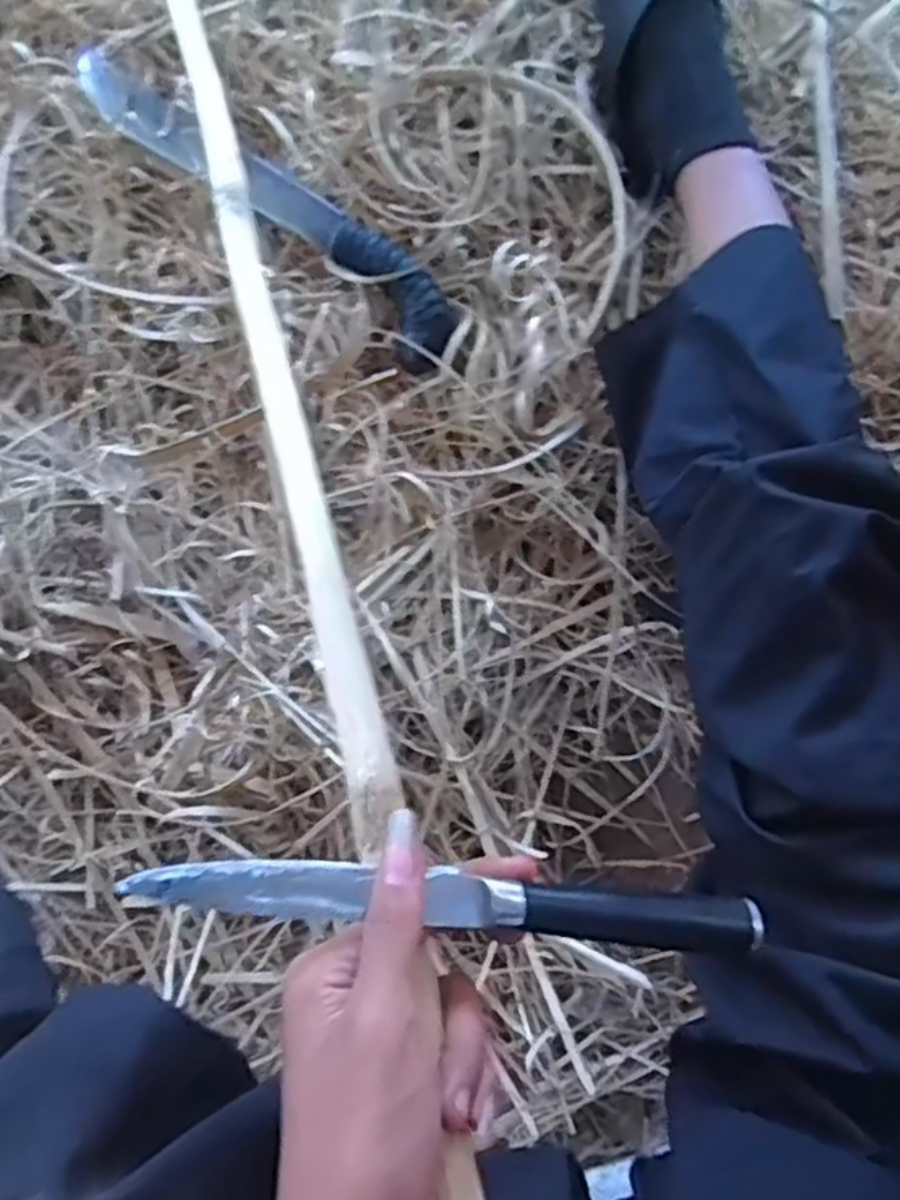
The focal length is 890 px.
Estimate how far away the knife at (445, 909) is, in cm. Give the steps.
Edges: (137, 873), (764, 926)
Physical size across the view ≈ 22.2 cm
Size in pixels = √((764 − 137)² + (926 − 873)²) = 629 px
Depth = focal length × physical size / size in pixels = 890 × 22.2 / 629 = 31.4 cm
